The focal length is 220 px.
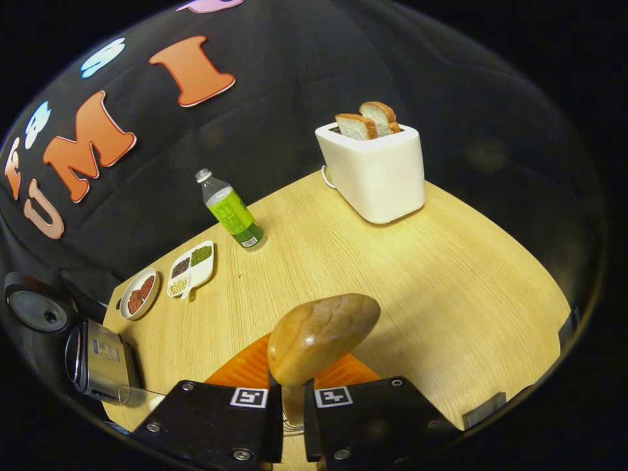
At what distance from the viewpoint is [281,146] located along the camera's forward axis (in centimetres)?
53.6

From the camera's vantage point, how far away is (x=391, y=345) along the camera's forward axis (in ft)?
0.657

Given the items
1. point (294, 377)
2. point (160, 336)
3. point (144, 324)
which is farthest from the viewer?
point (144, 324)

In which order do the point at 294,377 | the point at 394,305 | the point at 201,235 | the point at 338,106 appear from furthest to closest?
the point at 201,235, the point at 338,106, the point at 394,305, the point at 294,377

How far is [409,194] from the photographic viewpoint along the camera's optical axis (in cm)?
30.1

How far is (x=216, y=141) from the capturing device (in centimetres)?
46.2

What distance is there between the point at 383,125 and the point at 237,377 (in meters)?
0.357

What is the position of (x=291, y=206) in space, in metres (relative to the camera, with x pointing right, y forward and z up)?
(-0.053, 0.495, 0.079)

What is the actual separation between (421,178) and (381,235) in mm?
127

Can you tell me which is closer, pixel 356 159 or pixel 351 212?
pixel 356 159

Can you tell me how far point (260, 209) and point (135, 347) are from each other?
0.556 meters

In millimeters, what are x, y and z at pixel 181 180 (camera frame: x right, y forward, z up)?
(-371, 491, 184)

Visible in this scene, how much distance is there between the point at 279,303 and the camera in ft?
0.985

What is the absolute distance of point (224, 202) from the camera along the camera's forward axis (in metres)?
0.335

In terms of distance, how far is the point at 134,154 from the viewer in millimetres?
377

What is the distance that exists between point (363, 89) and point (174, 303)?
838 mm

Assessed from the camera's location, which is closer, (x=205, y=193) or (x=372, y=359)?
(x=372, y=359)

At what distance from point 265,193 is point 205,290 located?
1.214 feet

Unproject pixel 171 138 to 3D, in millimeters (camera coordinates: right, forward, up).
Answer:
(-367, 403, 300)

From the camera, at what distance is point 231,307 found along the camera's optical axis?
32.5cm

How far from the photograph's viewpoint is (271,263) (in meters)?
0.373

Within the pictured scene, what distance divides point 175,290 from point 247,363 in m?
0.423

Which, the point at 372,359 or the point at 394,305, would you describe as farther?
the point at 394,305
